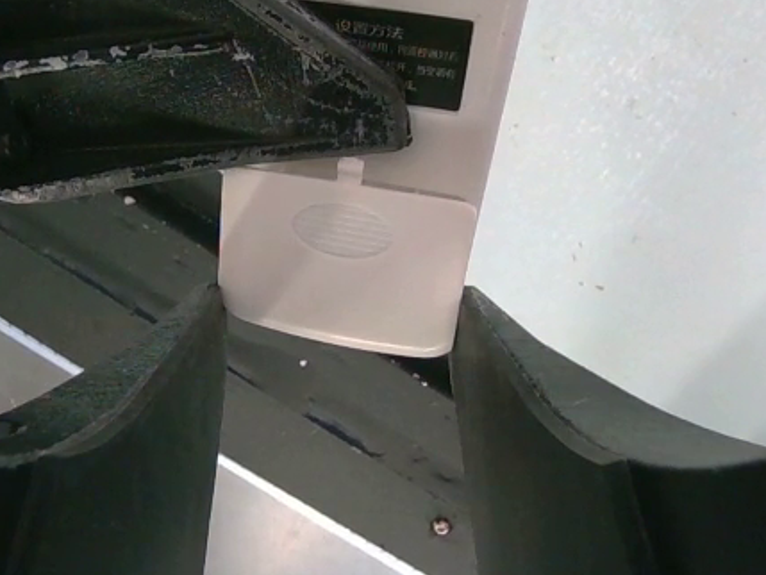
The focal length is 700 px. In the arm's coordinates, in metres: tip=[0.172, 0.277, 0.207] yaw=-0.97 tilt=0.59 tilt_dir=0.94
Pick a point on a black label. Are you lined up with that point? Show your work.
Black label: pixel (422, 49)
Where the gripper would land: (339, 297)
Error right in the image ≈ 0.017 m
Error up in the image ≈ 0.053 m
Image right, in the arm's axes = (cos(yaw), sin(yaw)) = (cos(-0.97), sin(-0.97)) = (0.565, -0.825)
Image up, in the arm's axes = (-sin(yaw), cos(yaw)) = (0.825, 0.565)
Move = error right * image right + error up * image up = 0.017 * (0.565, -0.825) + 0.053 * (0.825, 0.565) = (0.053, 0.016) m
New position = tip + move = (0.172, 0.277) + (0.053, 0.016) = (0.225, 0.293) m
Distance to move = sqrt(0.053^2 + 0.016^2) = 0.055 m
Lined up (within 0.02 m)? 0.055 >= 0.02, so no
